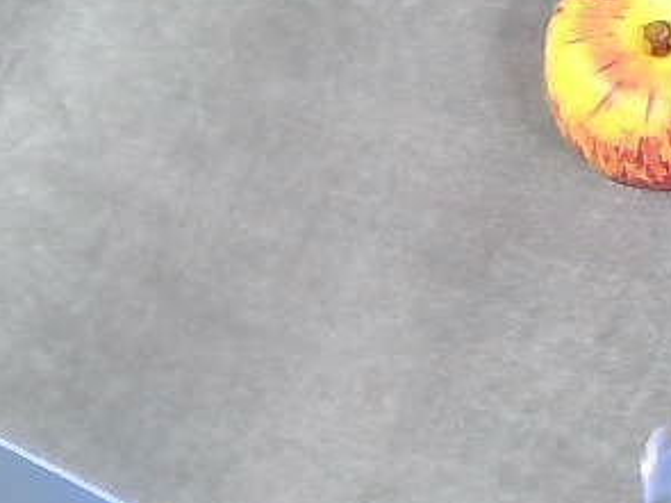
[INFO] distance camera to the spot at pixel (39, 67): 18.0 inches.
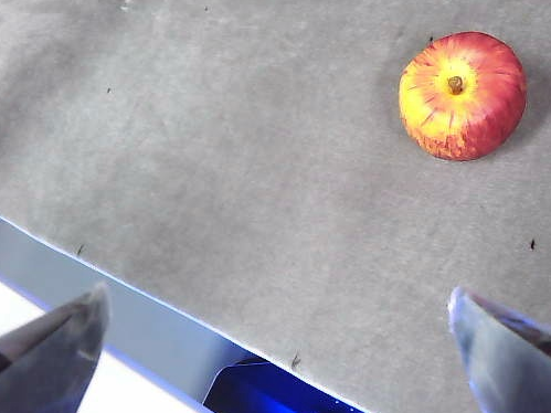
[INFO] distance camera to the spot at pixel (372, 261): 12.9 inches.
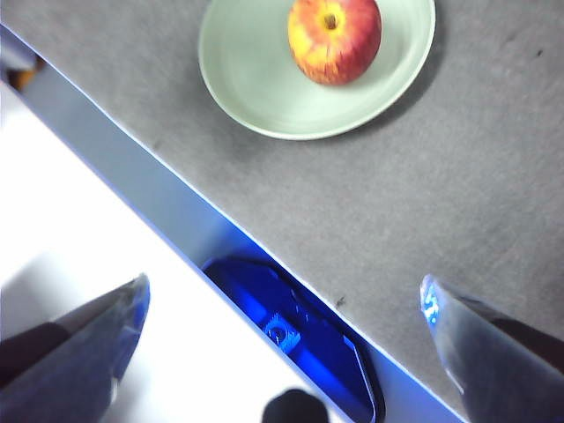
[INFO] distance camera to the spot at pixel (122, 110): 15.3 inches.
